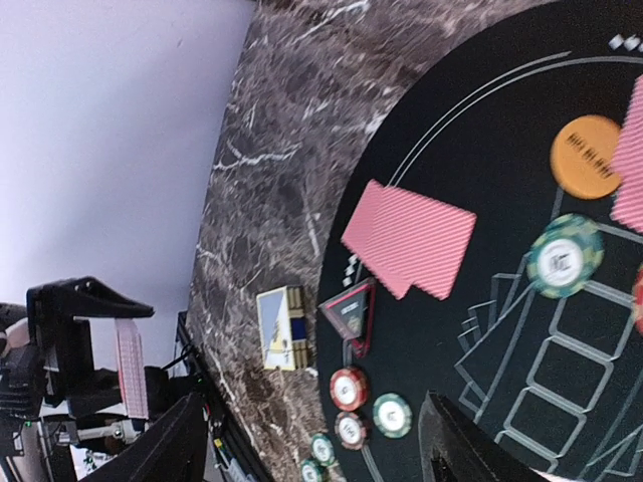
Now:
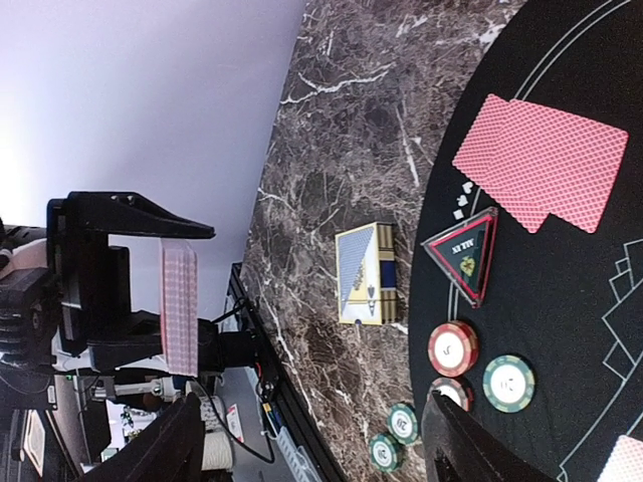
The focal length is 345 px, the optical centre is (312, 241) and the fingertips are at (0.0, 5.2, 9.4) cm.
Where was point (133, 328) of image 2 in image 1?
[97, 384]
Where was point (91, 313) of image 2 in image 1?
[65, 374]
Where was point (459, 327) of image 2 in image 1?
[351, 372]
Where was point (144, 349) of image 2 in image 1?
[108, 400]
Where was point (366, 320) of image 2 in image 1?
[283, 367]
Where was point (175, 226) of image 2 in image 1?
[124, 309]
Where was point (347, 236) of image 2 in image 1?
[265, 297]
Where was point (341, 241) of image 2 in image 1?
[261, 301]
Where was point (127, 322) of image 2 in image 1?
[92, 379]
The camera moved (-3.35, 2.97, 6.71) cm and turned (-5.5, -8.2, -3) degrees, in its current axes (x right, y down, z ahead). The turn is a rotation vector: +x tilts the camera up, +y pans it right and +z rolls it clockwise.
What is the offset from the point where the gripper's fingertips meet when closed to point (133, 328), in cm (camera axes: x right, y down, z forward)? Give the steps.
Same point in image 1: (97, 384)
Lens distortion: too large to triangulate
Estimated depth ≈ 20.4 cm
Right of the camera ≈ -12.0 cm
Down from the camera ≈ 5.8 cm
Offset = (right, down, depth) - fingertips = (-12.0, 5.8, 20.4) - (0.0, 5.2, 9.4) = (-12.0, 0.6, 11.0) cm
Between the fingers? no
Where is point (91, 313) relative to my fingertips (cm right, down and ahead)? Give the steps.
Same point in image 1: (65, 374)
Lens distortion: too large to triangulate
Estimated depth ≈ 18.9 cm
Right of the camera ≈ -14.3 cm
Down from the camera ≈ 4.7 cm
Offset = (right, down, depth) - fingertips = (-14.3, 4.7, 18.9) - (0.0, 5.2, 9.4) = (-14.3, -0.5, 9.5) cm
Between the fingers? no
